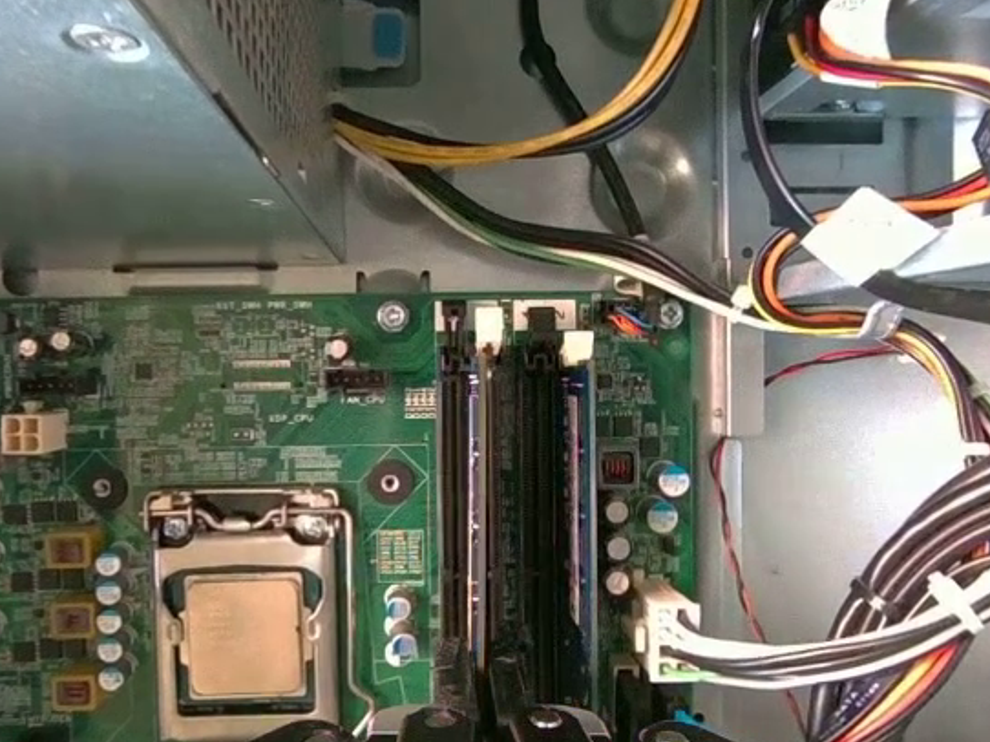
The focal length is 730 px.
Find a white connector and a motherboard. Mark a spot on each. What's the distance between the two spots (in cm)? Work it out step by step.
White connector: pixel (658, 607), depth ≈ 17.1 cm
Motherboard: pixel (163, 529), depth ≈ 18.8 cm
Offset in the image plane ≈ 12.5 cm
Depth offset = 18.8 − 17.1 = 1.7 cm
Straight-line distance = √(offset in the image plane² + depth offset²) = √(12.5² + 1.7²) = 12.6 cm
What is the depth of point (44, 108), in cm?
7.6
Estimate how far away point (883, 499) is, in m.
0.211
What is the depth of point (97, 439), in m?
0.189
